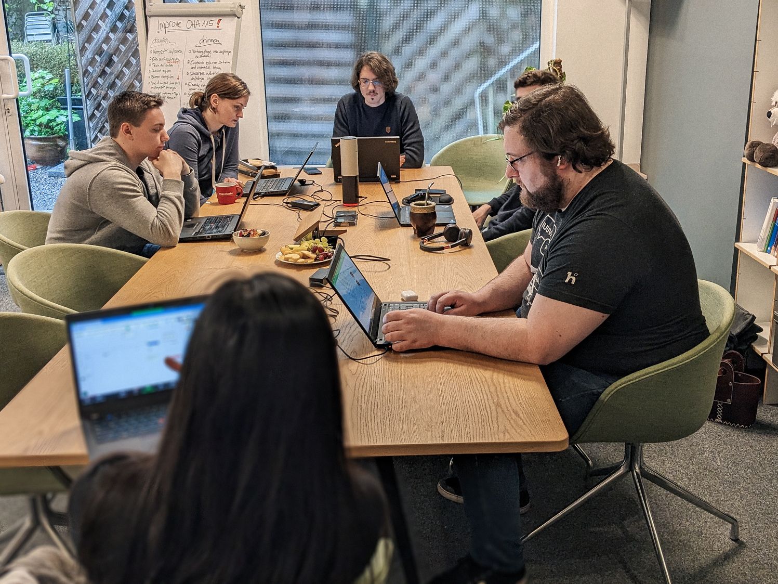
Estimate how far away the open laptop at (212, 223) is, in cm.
297.1
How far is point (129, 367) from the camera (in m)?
1.027
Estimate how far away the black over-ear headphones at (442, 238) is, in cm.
271.9
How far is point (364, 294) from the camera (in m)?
1.903
